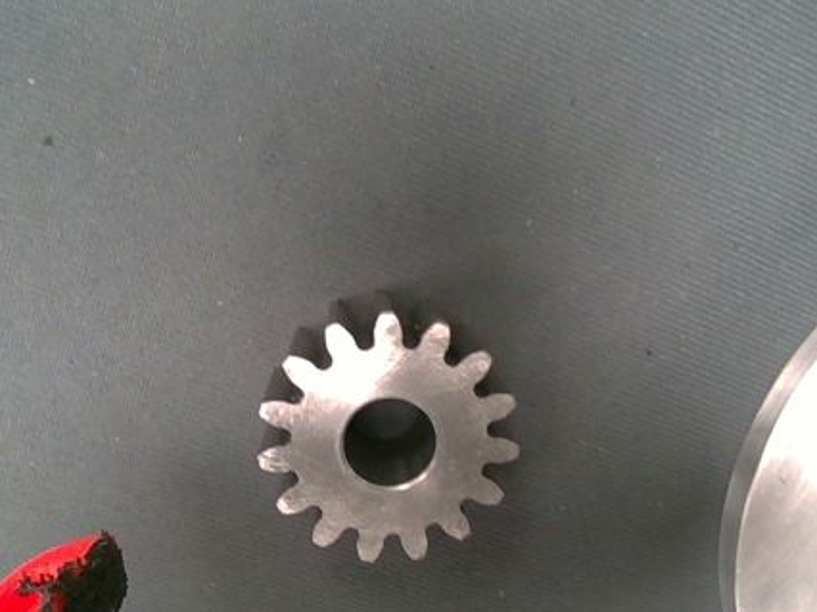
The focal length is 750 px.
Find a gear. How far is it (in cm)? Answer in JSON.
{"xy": [438, 453], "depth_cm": 11.4}
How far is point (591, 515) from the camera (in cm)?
15.0
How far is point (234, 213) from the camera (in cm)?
12.8
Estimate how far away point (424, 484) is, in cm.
11.5
